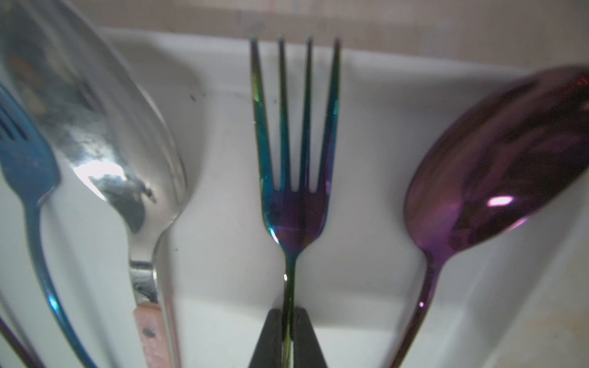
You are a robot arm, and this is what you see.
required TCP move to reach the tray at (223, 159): Left: 0.028 m; up: 0.065 m; forward: 0.003 m
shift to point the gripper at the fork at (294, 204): Left: 0.004 m; up: 0.053 m
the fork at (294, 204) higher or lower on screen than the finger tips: Higher
